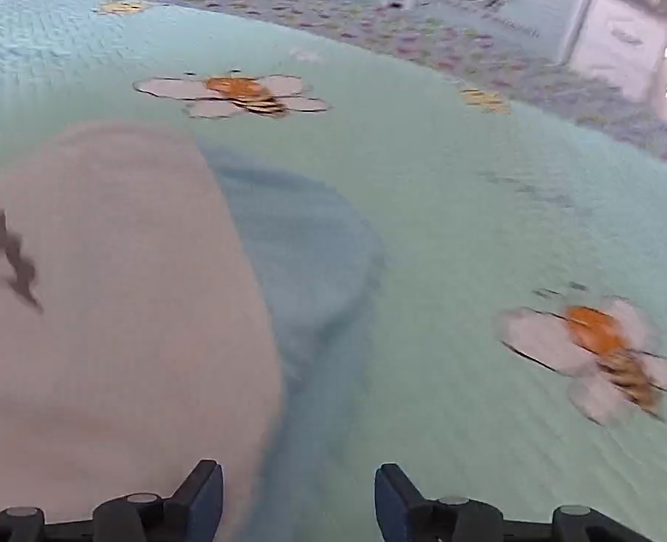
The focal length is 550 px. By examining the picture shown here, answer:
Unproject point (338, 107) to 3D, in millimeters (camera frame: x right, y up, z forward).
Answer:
(6, 162, 531)

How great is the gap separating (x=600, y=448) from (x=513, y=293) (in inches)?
4.54

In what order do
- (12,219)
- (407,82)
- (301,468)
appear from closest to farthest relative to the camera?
(301,468), (12,219), (407,82)

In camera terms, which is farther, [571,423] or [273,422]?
[571,423]

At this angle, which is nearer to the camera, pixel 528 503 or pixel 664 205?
pixel 528 503

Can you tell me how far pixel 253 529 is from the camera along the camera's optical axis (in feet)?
0.523

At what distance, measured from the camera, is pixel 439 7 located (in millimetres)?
2134

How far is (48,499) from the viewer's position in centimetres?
12.8

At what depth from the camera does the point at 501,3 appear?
6.733 ft

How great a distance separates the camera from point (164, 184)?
10.76 inches

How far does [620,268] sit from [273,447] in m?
0.334

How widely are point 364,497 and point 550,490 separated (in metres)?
0.081

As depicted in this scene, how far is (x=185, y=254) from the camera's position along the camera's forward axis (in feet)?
0.779

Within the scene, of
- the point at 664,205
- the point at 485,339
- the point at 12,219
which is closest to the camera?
the point at 12,219

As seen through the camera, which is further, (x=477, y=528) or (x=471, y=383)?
(x=471, y=383)

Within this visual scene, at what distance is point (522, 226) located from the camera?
403mm

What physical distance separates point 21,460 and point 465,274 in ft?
0.830

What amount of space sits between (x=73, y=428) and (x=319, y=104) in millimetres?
433

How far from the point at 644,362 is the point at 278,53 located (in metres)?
0.560

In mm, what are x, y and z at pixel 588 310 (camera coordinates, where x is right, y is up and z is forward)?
(163, -21, 327)

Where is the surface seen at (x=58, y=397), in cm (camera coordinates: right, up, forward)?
(-9.1, -4.0, 16.3)

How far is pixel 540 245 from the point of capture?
38.4 cm

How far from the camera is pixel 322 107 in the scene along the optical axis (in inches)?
20.43
